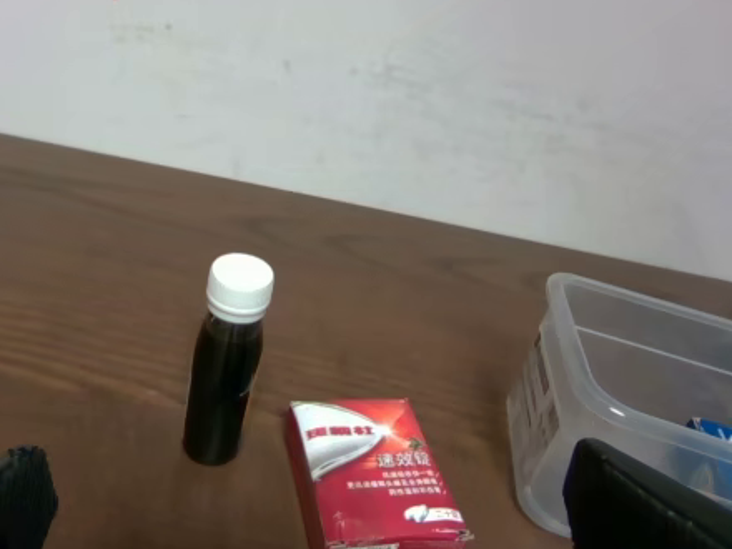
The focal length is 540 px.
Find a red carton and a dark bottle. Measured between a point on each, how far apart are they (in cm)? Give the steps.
Red carton: at (383, 519), depth ≈ 24.0 cm
Dark bottle: at (228, 351), depth ≈ 25.1 cm
Difference across the image ≈ 10.2 cm
Depth difference = 25.1 − 24.0 = 1.1 cm
Total distance = √(difference across the image² + depth difference²) = √(10.2² + 1.1²) = 10.3 cm
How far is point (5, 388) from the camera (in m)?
0.305
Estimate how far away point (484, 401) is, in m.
0.376
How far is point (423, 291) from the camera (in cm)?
48.6
